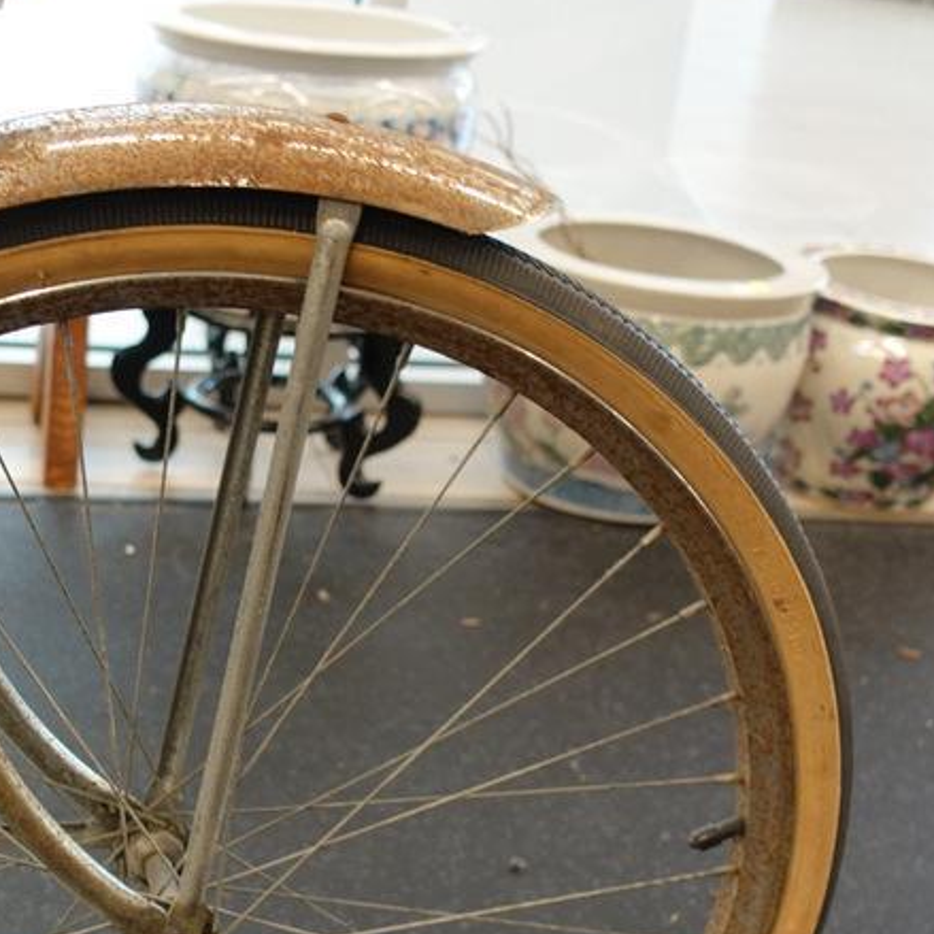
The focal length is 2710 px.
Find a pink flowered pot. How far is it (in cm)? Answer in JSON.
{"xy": [905, 377], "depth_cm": 248.0}
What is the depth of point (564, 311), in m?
1.449
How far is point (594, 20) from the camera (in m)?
2.625
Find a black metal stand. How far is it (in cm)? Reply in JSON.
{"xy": [215, 390], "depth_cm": 250.1}
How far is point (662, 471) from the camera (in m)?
1.476
